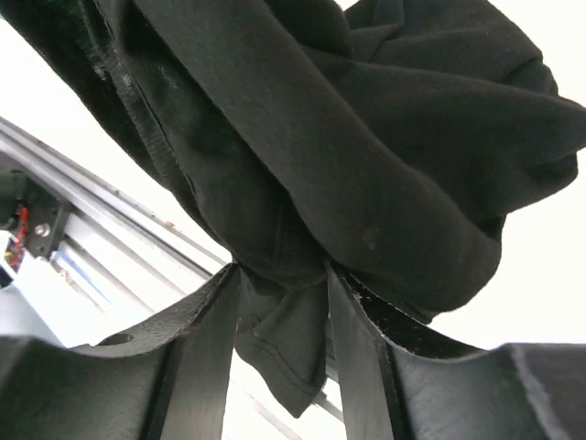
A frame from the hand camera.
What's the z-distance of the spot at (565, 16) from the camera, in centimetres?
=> 16.1
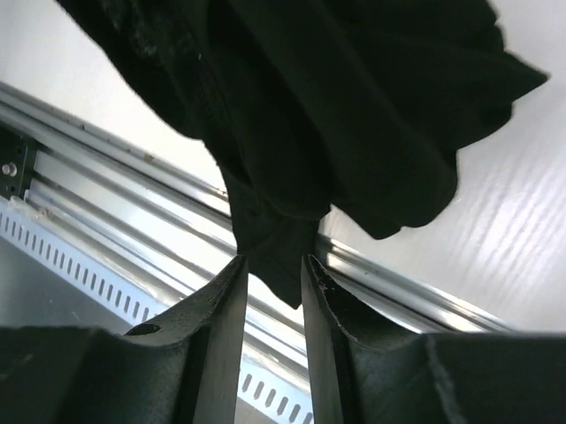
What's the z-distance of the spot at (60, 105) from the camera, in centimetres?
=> 32.3
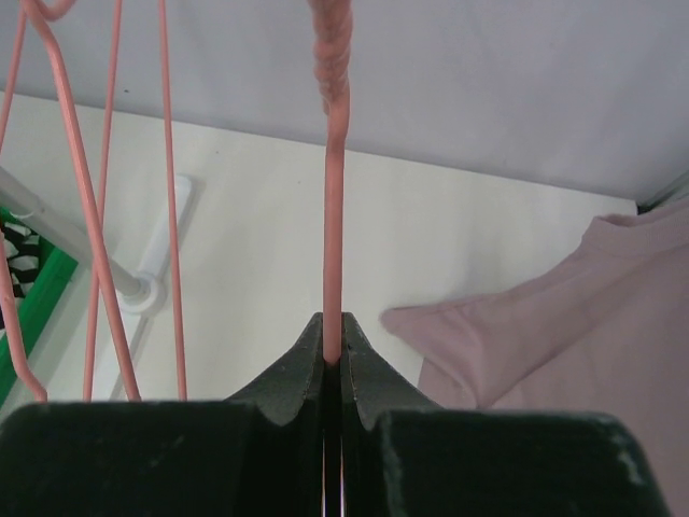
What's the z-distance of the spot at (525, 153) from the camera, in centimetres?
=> 62.2
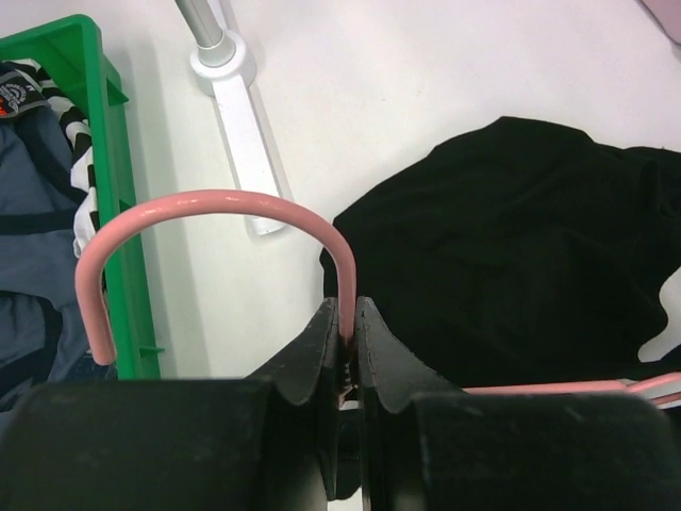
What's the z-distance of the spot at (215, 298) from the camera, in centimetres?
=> 34.4
